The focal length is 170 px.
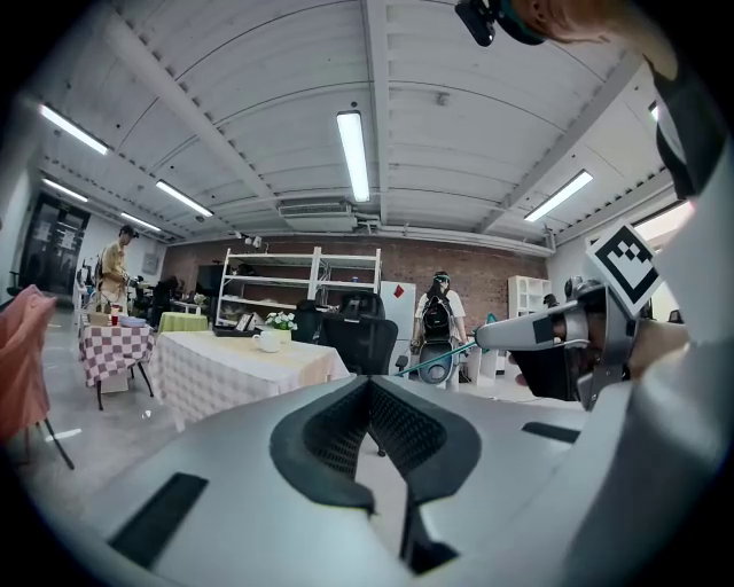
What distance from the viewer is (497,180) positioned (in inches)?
69.59

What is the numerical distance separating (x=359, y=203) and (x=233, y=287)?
3.10 meters

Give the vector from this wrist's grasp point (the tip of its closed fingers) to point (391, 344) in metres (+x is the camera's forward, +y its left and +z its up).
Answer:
(0.886, -0.139, -0.256)

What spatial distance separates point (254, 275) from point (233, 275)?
0.41 metres

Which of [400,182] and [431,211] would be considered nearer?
[400,182]

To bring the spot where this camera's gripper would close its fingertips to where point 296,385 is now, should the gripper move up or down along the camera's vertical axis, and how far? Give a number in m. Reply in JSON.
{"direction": "down", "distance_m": 0.282}

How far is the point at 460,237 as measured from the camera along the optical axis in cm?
282.6

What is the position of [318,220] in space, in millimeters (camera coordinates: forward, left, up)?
(2882, 859, 1275)

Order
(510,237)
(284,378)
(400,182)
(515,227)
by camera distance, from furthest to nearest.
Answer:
(510,237), (515,227), (400,182), (284,378)

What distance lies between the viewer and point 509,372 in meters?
2.51

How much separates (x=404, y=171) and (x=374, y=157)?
0.43 metres

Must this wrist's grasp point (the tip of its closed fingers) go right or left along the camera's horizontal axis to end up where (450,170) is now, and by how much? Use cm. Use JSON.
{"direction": "right", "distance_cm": 105.5}

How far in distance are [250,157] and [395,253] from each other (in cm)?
279.1

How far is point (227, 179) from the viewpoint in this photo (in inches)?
80.40

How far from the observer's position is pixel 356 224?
9.636 ft

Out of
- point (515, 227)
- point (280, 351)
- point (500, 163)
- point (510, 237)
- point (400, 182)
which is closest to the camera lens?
point (280, 351)

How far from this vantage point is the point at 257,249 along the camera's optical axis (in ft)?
9.79

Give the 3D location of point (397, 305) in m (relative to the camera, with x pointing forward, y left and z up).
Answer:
(2.455, -0.439, -0.188)

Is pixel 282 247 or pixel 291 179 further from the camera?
pixel 282 247

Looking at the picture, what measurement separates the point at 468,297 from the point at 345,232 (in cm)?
264.8

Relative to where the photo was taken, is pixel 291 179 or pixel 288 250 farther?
pixel 288 250

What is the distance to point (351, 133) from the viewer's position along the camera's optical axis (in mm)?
1172

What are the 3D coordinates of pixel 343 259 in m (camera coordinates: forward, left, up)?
(2.715, 0.371, 0.524)

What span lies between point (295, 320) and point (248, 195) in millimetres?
2465

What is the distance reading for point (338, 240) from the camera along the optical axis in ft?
10.95

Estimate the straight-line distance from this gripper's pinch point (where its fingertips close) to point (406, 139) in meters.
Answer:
2.23

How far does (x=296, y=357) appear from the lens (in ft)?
2.40
